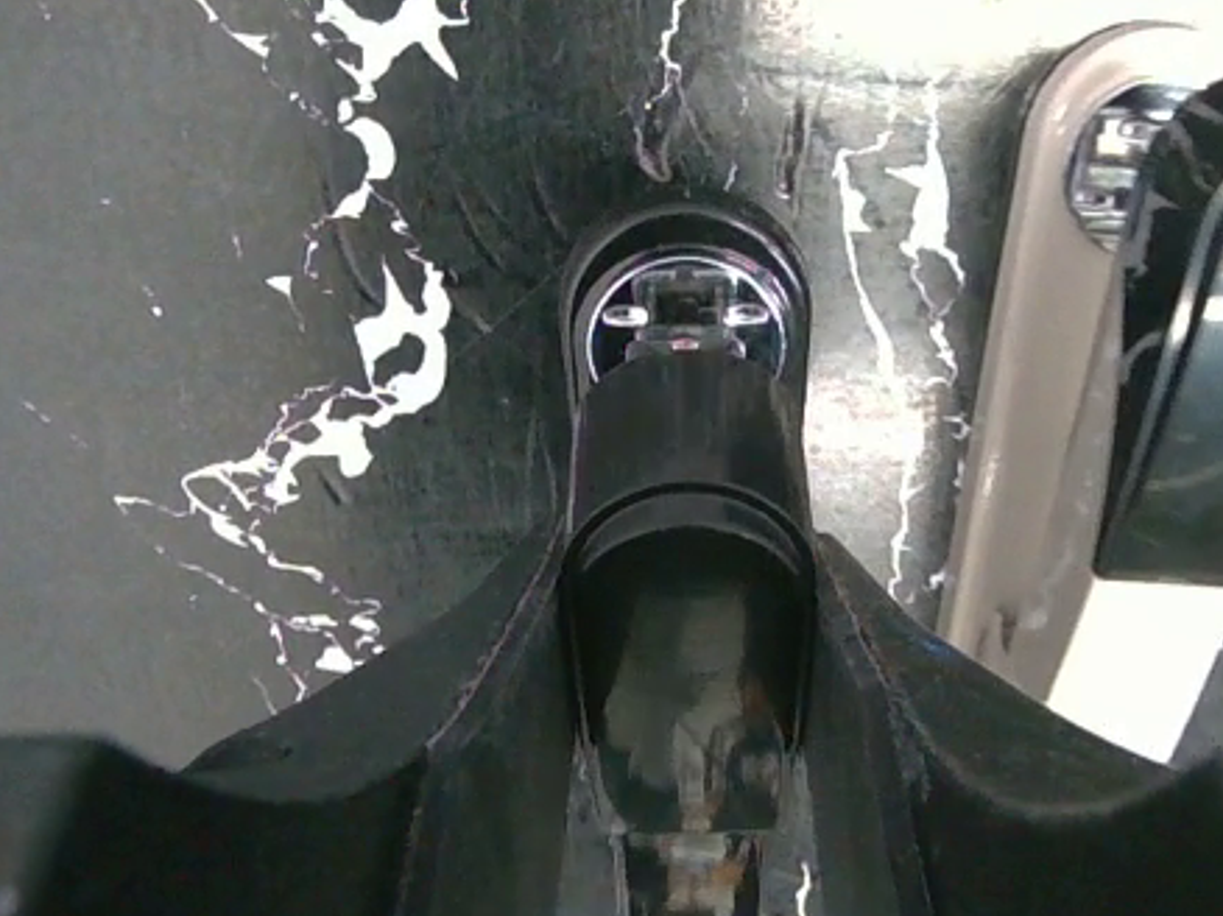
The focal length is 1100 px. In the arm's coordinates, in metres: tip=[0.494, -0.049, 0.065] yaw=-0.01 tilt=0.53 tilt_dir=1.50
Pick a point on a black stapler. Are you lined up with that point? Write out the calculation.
Black stapler: pixel (685, 397)
Spot straight below the gripper: (689, 552)
Error right in the picture: about -0.001 m
Error up in the picture: about 0.024 m
Picture right, in the arm's axes = (cos(yaw), sin(yaw)) = (cos(-0.01), sin(-0.01)) = (1.000, -0.010)
Picture up, in the arm's axes = (-sin(yaw), cos(yaw)) = (0.010, 1.000)
Move = error right * picture right + error up * picture up = -0.001 * (1.000, -0.010) + 0.024 * (0.010, 1.000) = (-0.001, 0.024) m
Goal = tip + move = (0.494, -0.049) + (-0.001, 0.024) = (0.493, -0.025) m
Length of the move = sqrt((-0.001)^2 + 0.024^2) = 0.024 m
Lined up (within 0.02 m)? 0.024 >= 0.02, so no
